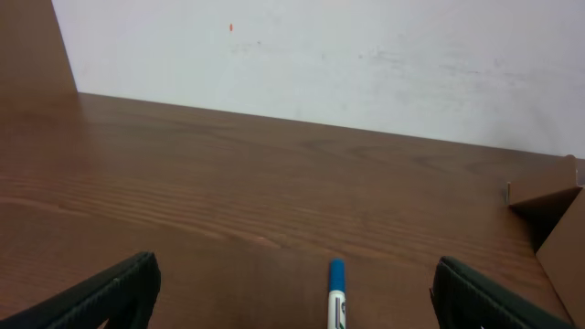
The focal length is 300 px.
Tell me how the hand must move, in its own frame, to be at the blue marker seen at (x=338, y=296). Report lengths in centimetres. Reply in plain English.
Seen from the gripper's frame, the fingertips reach the blue marker seen at (x=338, y=296) by moving 3.9 cm to the right, 14.5 cm down and 11.1 cm forward.

